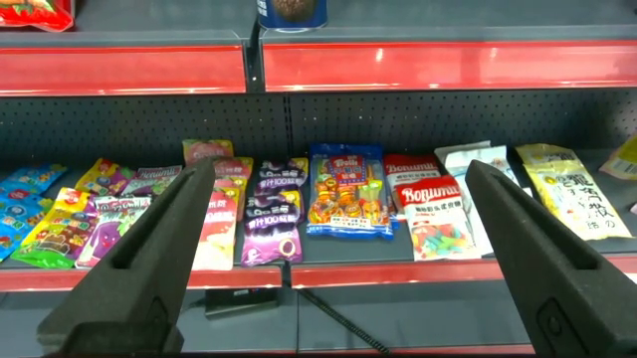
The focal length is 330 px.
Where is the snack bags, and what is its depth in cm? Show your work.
Pixel: (342, 189)
Edges: (310, 190), (386, 192)
Size in the image = √((386 − 310)² + (192 − 190)²) = 76 px
Physical size ≈ 15.1 cm
Depth = focal length × physical size / size in the image = 330 × 15.1 / 76 = 65.6 cm
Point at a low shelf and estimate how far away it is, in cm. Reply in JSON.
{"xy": [399, 270], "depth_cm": 58.7}
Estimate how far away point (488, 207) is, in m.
0.11
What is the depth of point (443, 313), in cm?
92.1
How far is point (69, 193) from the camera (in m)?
0.67
